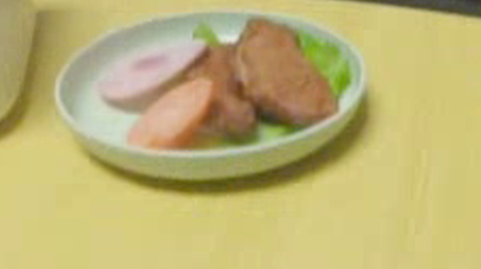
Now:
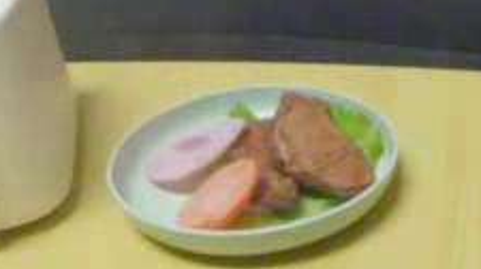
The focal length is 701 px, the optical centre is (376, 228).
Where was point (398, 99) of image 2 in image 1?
[371, 33]
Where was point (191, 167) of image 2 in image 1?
[145, 86]
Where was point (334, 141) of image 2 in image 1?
[298, 69]
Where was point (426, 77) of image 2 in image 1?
[402, 16]
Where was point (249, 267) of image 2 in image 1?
[194, 193]
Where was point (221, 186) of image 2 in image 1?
[173, 106]
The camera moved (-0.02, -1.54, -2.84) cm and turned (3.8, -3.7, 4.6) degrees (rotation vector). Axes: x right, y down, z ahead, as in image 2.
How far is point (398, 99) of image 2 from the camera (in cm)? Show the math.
In image 1: (371, 33)
Lens distortion: too large to triangulate
Depth by eye ≈ 61.0 cm
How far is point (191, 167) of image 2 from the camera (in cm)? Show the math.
In image 1: (145, 86)
Lens distortion: too large to triangulate
Depth by eye ≈ 49.8 cm
